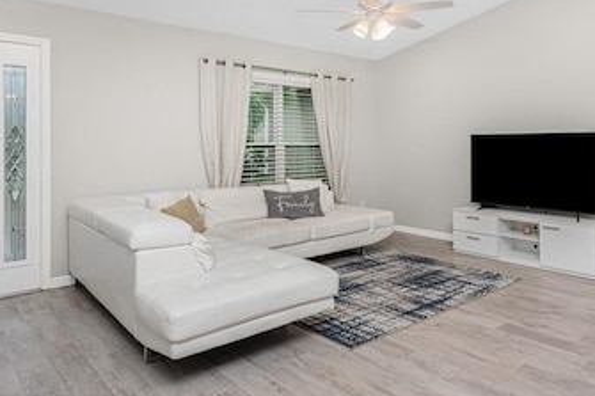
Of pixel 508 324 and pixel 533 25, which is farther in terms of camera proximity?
pixel 533 25

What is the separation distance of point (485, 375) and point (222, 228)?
2.75 meters

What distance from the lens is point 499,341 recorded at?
298cm

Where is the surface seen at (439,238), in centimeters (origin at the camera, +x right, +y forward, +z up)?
(189, 598, -50)

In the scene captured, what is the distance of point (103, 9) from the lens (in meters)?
4.28

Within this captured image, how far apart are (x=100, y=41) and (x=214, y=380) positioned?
3.29 meters

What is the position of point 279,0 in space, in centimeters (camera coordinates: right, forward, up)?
(-17, 441, 200)

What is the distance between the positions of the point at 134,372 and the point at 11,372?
0.67m

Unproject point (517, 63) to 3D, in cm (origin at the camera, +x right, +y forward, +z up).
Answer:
(256, 490, 157)

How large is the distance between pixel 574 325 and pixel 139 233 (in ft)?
9.66

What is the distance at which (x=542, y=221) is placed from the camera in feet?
14.7

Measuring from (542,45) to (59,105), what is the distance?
4.92 metres

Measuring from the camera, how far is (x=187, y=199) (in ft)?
14.5

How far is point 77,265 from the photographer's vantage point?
4.12 metres

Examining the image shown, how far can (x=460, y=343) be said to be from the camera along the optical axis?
9.77 feet

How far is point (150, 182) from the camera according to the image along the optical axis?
4835 millimetres

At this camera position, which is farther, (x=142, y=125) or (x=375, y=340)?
(x=142, y=125)

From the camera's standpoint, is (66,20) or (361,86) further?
(361,86)

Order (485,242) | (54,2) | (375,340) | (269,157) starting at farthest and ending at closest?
(269,157) → (485,242) → (54,2) → (375,340)

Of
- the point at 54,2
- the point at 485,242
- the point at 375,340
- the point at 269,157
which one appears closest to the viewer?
the point at 375,340

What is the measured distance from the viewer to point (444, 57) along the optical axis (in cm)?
565

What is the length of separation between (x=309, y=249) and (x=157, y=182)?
172cm

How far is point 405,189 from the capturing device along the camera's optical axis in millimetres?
6442
